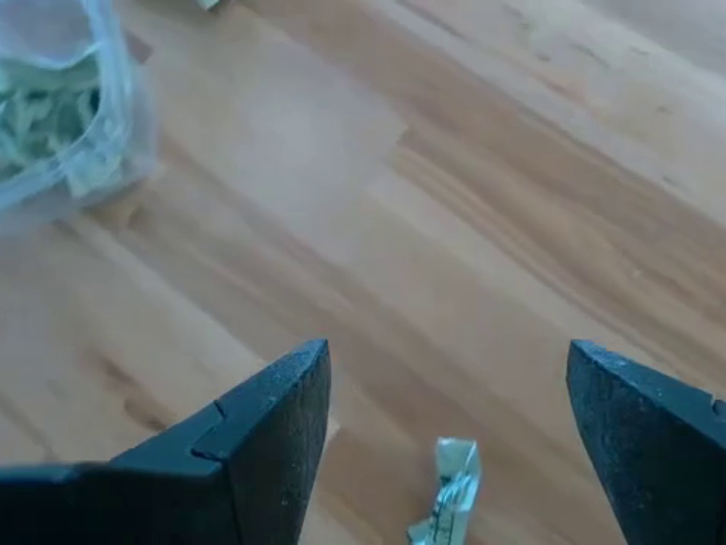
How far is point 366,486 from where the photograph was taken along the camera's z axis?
0.206m

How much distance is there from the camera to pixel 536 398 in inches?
7.79

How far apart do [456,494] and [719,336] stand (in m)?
0.124

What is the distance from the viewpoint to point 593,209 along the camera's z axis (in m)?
0.206

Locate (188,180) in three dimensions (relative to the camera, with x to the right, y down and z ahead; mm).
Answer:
(-84, -45, 248)

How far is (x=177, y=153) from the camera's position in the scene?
252 mm

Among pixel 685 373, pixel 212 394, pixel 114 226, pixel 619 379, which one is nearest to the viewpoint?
pixel 619 379

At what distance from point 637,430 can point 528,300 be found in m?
0.134

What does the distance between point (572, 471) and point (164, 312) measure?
0.632 feet

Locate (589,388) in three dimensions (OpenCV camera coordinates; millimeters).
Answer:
(44, 22, 91)

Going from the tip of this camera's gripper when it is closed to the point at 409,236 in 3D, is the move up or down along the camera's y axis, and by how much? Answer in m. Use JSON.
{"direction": "up", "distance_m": 0.035}

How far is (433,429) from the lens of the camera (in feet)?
0.671

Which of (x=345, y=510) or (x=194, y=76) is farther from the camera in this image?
(x=194, y=76)

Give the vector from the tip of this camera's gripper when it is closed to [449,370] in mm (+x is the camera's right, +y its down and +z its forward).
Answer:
(16, 23, 100)

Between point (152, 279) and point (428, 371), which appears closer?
point (428, 371)

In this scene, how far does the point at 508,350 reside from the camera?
8.01 inches

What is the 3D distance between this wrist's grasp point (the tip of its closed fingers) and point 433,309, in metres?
0.106

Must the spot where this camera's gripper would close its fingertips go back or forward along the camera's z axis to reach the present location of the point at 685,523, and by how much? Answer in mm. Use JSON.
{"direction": "back", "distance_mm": 43}

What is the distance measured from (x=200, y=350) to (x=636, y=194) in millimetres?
206

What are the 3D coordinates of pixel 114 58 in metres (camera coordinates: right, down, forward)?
(-0.117, -0.101, 0.243)

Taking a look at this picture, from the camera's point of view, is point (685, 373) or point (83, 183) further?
point (83, 183)

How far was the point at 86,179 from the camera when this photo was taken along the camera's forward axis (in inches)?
9.60

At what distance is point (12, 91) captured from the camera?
0.248 metres

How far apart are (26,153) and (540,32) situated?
250 millimetres

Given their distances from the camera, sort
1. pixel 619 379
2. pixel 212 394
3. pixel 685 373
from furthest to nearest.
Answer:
pixel 212 394 → pixel 685 373 → pixel 619 379

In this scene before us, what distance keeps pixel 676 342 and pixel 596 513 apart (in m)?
0.076

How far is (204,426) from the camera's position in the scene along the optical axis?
7.1cm
